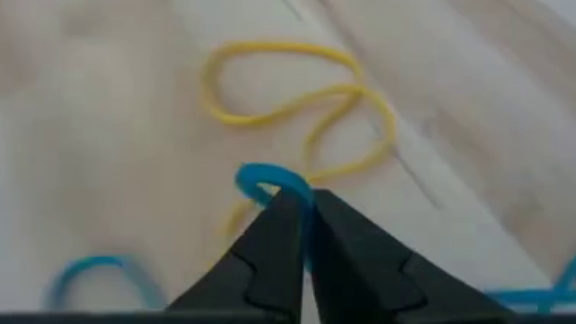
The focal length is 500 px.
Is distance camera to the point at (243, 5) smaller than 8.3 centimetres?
no

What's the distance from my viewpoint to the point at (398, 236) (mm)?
147 millimetres

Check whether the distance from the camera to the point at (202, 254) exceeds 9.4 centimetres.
yes

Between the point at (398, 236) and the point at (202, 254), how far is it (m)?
0.057 metres

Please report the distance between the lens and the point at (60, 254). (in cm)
15.1 centimetres

